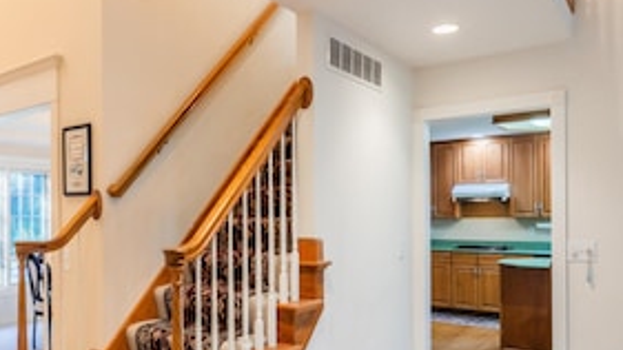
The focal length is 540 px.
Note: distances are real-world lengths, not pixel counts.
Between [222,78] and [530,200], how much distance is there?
17.2 ft

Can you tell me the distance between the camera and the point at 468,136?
7969mm

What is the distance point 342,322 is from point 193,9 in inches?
85.4

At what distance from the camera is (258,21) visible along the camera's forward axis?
398cm

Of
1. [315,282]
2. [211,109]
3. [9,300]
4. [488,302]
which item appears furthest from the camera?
[488,302]

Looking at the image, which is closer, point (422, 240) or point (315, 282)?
point (315, 282)

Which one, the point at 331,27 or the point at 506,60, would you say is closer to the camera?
the point at 331,27

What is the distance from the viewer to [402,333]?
3937mm

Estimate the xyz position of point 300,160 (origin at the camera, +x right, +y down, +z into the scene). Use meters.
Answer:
(-0.09, -0.07, 2.90)

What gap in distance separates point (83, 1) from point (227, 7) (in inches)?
43.1

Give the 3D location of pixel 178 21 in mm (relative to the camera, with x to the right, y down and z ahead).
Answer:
(-869, -972, 3380)

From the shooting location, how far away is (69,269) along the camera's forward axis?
113 inches

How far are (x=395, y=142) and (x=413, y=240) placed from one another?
0.77m

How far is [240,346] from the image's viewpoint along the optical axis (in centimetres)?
249

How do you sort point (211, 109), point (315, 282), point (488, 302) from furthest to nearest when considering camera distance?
point (488, 302)
point (211, 109)
point (315, 282)

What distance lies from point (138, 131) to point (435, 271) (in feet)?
19.2

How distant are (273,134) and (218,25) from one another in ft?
4.52

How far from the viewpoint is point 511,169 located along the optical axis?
25.3 ft

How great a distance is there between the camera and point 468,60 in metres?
4.11

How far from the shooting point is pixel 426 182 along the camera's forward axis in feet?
13.8

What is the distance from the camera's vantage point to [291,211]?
300 centimetres

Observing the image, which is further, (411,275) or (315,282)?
(411,275)

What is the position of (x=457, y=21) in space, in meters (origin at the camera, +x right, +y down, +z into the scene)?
(0.77, -0.86, 3.31)
